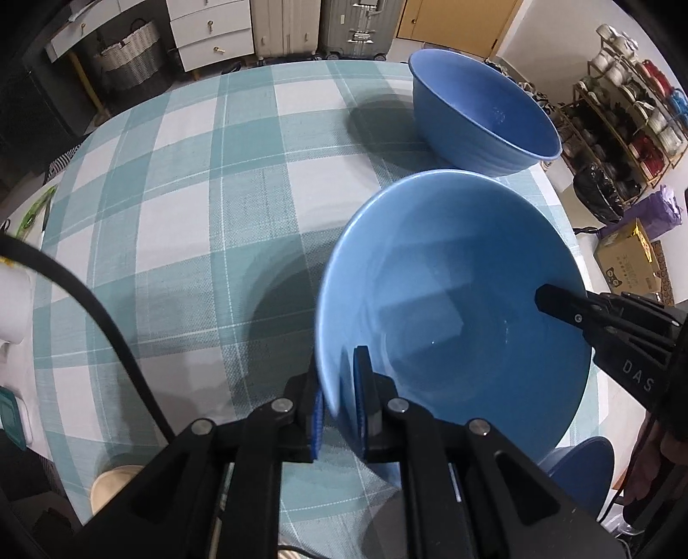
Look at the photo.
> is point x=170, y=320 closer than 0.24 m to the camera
yes
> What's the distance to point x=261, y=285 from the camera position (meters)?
Its depth is about 0.187 m.
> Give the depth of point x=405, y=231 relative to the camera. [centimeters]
I'd say 14.8 cm.
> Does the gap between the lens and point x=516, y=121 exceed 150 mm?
yes
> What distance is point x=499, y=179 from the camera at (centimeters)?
Its depth is about 24.5 cm.
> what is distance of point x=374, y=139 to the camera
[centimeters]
I'd estimate 23.7 cm.
